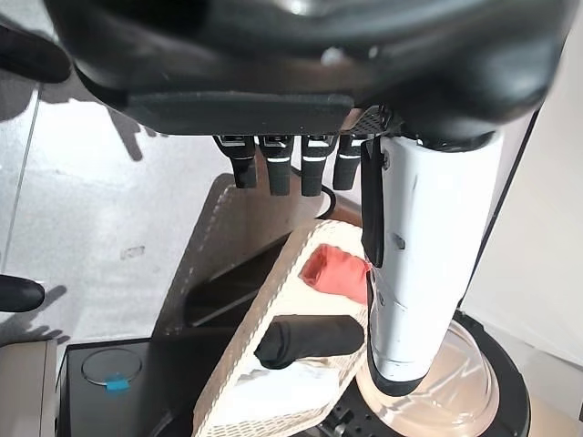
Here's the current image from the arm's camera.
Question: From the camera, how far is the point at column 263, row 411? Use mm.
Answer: 450 mm

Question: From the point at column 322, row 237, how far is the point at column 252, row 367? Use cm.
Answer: 21.8 cm

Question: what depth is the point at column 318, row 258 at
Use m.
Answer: 0.389 m

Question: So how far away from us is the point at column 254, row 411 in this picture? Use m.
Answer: 0.437 m

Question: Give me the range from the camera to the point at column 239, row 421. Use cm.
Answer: 42.4 cm

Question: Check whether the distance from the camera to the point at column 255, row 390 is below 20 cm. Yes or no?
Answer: no

